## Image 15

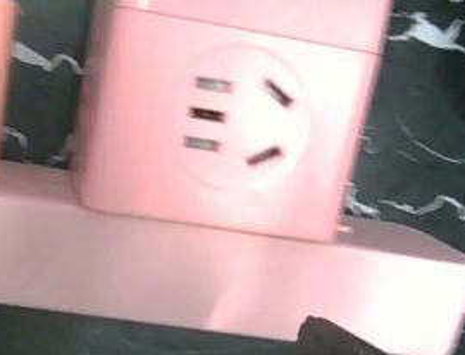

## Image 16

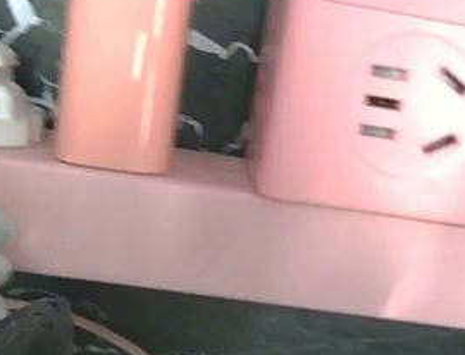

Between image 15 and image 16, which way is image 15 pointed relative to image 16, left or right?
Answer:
Right
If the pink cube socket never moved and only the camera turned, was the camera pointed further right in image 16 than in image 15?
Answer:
No
